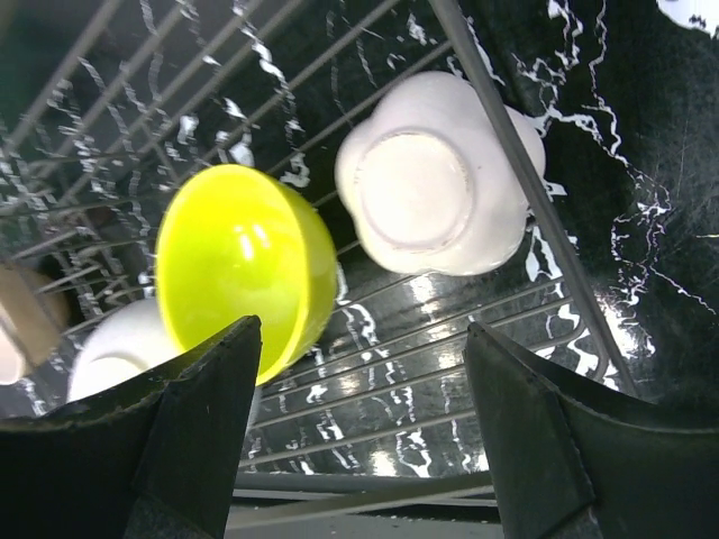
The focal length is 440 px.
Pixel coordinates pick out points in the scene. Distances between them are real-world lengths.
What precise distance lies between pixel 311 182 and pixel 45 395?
0.47 meters

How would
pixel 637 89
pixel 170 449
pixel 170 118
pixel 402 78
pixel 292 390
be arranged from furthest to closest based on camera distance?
pixel 292 390, pixel 170 118, pixel 402 78, pixel 637 89, pixel 170 449

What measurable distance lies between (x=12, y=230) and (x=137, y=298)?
0.17 meters

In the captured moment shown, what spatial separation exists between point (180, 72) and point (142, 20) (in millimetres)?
42

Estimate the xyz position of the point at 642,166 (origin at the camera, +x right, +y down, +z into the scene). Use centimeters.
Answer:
(12.8, -4.9, 20.0)

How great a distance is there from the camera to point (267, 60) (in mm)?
258

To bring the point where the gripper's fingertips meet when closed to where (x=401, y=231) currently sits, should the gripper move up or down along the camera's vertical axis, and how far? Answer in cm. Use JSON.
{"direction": "up", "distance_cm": 3.8}

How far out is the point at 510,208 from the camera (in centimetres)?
18.5

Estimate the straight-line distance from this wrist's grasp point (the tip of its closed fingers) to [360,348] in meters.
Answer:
0.15

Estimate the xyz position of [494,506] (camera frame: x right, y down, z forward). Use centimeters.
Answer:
(9.2, 16.3, 30.6)

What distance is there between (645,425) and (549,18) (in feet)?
0.64

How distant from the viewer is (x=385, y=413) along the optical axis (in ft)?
1.02

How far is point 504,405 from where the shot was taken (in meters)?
0.11

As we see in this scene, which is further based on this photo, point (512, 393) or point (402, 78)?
point (402, 78)

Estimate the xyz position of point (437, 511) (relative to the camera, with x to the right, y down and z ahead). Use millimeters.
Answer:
(55, 177, 326)

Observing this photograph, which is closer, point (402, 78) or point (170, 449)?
point (170, 449)

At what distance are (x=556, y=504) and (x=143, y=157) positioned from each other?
0.34 m

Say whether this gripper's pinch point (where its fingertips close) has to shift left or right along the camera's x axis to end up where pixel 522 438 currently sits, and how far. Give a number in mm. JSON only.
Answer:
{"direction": "right", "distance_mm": 36}

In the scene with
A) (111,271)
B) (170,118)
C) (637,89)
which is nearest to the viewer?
(637,89)

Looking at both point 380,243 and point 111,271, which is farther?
point 111,271

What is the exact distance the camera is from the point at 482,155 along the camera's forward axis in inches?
6.87

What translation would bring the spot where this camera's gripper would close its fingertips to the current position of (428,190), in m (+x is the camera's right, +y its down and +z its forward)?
(0.028, -0.054, 0.031)

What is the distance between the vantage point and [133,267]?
1.213 ft

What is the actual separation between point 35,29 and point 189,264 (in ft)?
0.79

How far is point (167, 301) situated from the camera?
9.67 inches

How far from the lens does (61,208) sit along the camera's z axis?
37.8cm

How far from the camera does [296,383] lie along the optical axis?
1.108 feet
